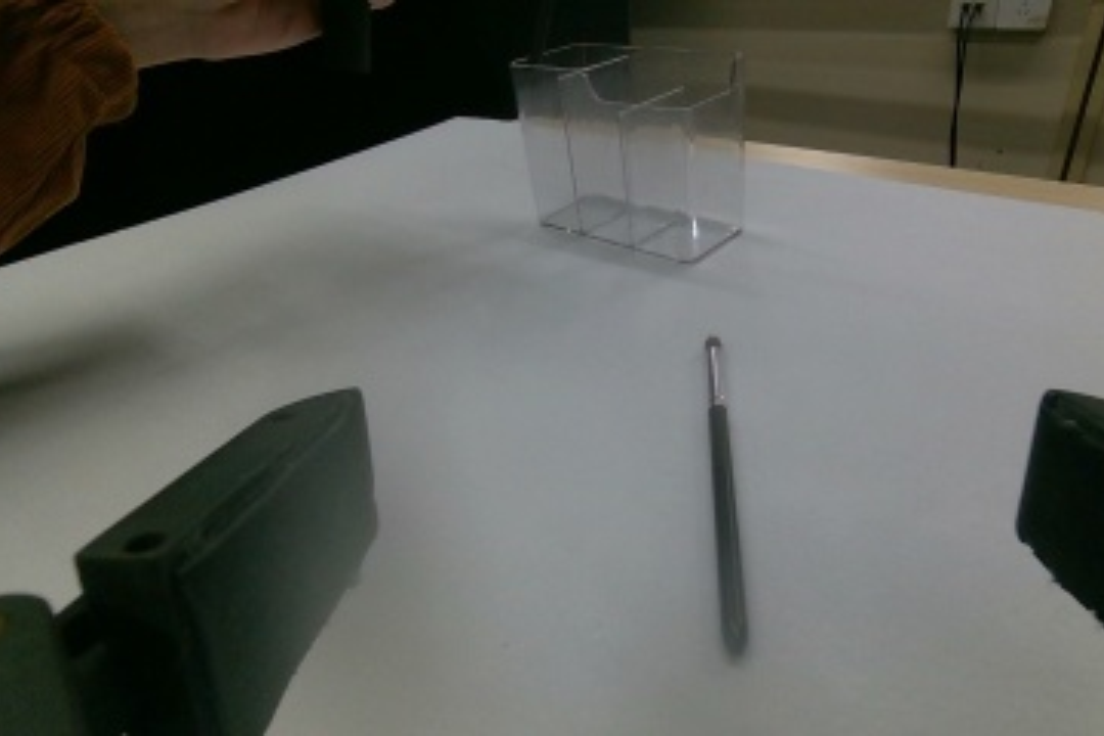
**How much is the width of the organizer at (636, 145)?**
13.2 cm.

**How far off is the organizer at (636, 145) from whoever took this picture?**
34.9 cm.

